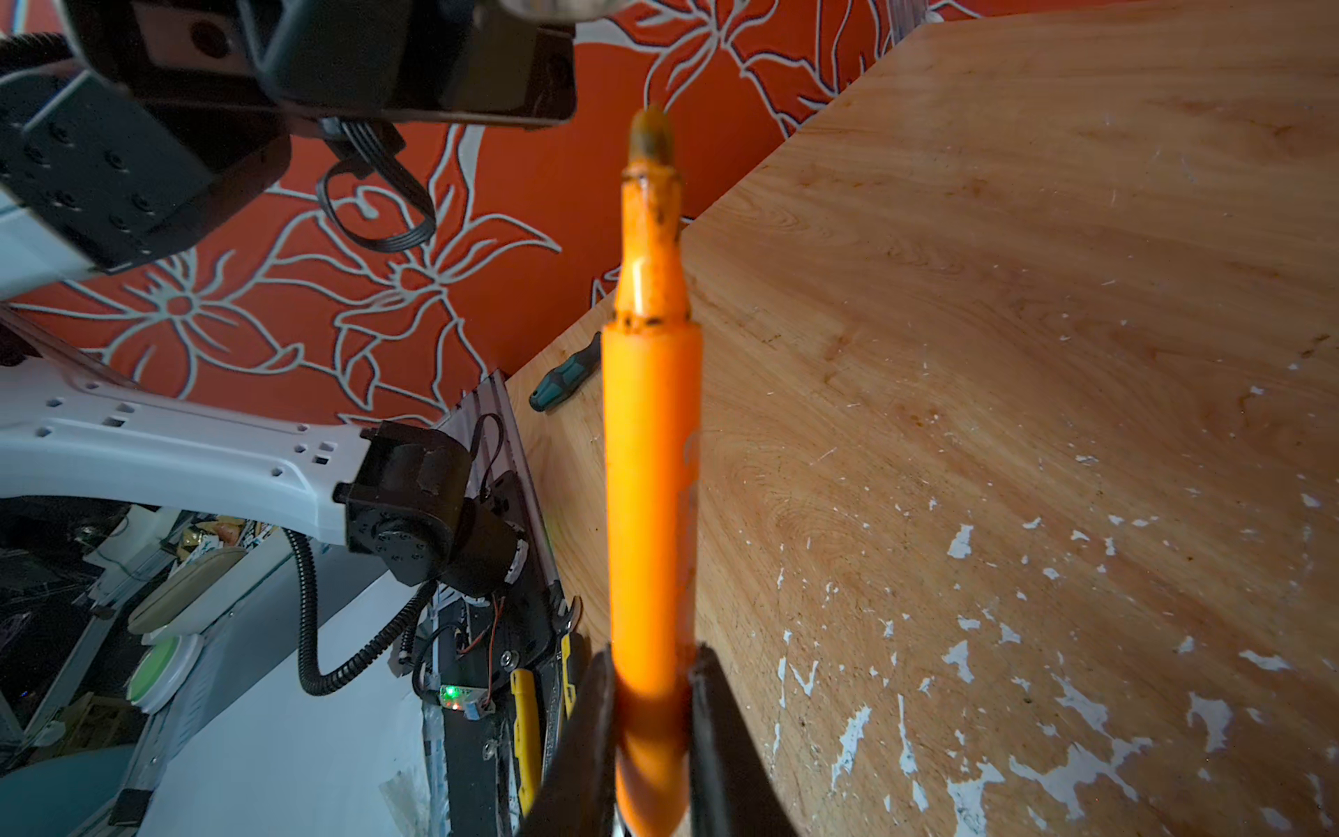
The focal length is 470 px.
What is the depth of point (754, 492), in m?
0.34
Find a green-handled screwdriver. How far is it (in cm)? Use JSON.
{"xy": [565, 379], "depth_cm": 50.9}
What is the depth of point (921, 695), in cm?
22.2
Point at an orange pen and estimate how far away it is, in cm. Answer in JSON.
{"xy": [653, 335], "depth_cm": 6.0}
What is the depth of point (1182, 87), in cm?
35.0
